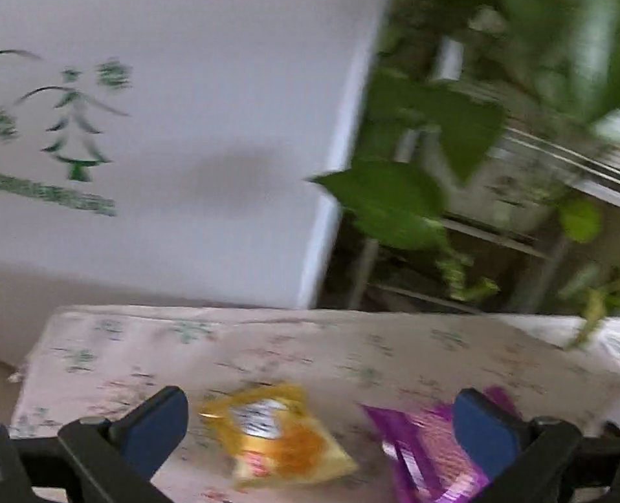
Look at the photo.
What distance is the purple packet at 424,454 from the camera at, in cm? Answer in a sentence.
From the lens, the purple packet at 424,454 is about 24.6 cm away.
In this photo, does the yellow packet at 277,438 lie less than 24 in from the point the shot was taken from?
Yes
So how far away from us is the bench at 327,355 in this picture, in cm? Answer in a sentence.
In this image, the depth of the bench at 327,355 is roughly 33.5 cm.
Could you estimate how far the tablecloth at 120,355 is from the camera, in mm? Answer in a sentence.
In this image, the depth of the tablecloth at 120,355 is roughly 301 mm.
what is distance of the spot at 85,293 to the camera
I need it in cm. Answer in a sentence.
Looking through the camera, the spot at 85,293 is about 40.0 cm away.
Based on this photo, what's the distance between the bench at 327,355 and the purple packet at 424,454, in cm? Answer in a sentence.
The vector from the bench at 327,355 to the purple packet at 424,454 has a length of 11.0 cm.
